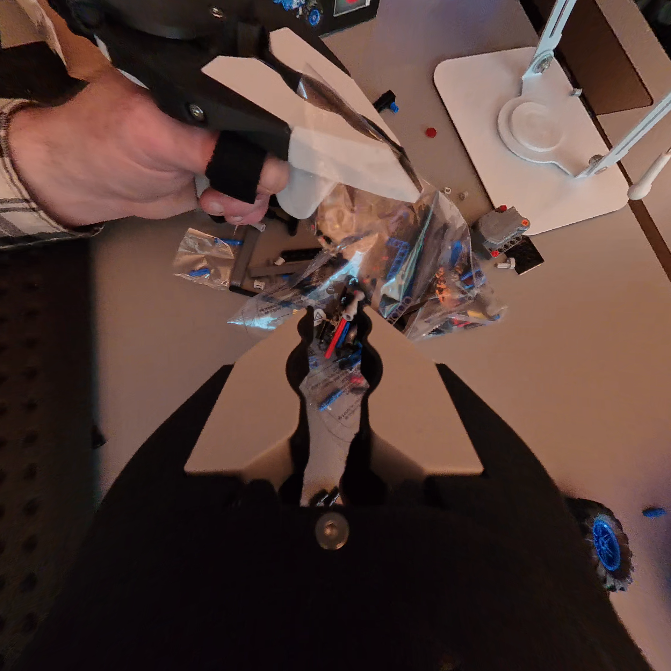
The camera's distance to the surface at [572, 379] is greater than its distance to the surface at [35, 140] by 0.115 m.
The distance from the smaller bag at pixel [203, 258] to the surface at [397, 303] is 0.181 m.
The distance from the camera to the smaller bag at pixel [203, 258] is 0.246 m.
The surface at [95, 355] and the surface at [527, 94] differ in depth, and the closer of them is the surface at [95, 355].
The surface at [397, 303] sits 0.156 m from the camera.
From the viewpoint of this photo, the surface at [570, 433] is 0.252 m away.
